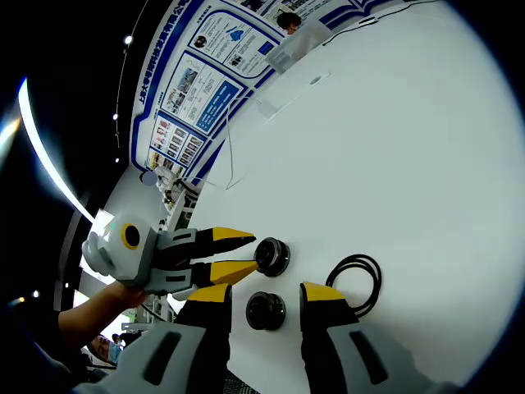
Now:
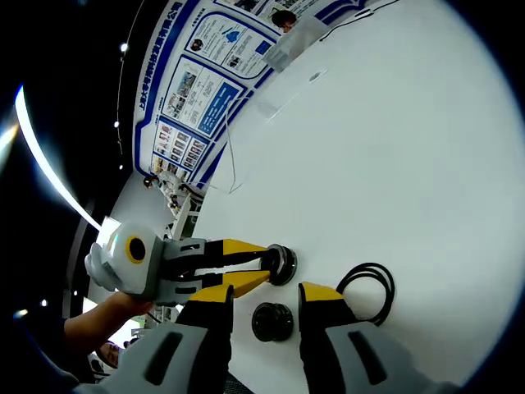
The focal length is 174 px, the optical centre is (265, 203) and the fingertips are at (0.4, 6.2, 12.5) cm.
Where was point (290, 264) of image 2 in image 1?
[284, 257]
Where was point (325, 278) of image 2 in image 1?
[317, 270]
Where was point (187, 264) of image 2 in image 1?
[179, 255]
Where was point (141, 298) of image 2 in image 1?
[133, 286]
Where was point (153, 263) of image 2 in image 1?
[147, 251]
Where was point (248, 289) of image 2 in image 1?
[239, 277]
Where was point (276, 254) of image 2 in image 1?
[270, 247]
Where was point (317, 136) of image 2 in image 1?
[314, 137]
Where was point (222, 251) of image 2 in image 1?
[212, 238]
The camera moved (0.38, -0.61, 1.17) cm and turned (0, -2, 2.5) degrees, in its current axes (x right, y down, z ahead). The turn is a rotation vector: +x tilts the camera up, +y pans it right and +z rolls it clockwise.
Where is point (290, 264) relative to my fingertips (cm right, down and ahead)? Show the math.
Match in image 1: (284, 257)
Lens distortion: small
With the camera's turn undone = (284, 257) rotated by (0, 2, -2.5) degrees = (293, 256)
Shift in y = 256 - 264 = -8 px, too small to triangulate
Depth by eye ≈ 16.5 cm
Right of the camera ≈ 2.5 cm
Down from the camera ≈ 6.1 cm
Offset = (right, down, depth) - fingertips = (2.5, 6.1, 16.5) - (0.4, 6.2, 12.5) = (2.1, -0.1, 4.0) cm
Between the fingers? no
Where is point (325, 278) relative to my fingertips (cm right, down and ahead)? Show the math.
Match in image 1: (317, 270)
Lens distortion: too large to triangulate
Depth by eye ≈ 13.4 cm
Right of the camera ≈ 5.1 cm
Down from the camera ≈ 6.5 cm
Offset = (right, down, depth) - fingertips = (5.1, 6.5, 13.4) - (0.4, 6.2, 12.5) = (4.7, 0.3, 0.9) cm
Between the fingers? maybe
